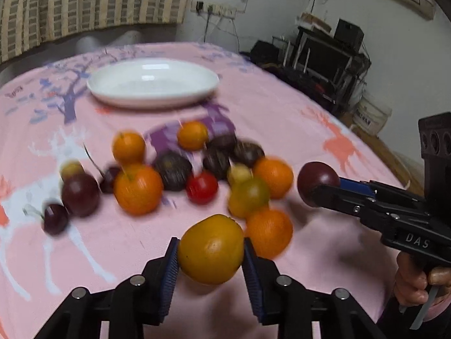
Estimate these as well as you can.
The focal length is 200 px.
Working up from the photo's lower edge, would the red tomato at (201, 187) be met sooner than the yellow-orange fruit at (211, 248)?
no
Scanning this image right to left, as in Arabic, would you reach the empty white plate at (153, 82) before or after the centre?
after
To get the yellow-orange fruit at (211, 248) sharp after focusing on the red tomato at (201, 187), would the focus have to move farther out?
no
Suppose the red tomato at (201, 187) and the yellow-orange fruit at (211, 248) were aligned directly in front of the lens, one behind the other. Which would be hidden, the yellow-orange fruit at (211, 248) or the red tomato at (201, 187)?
the red tomato
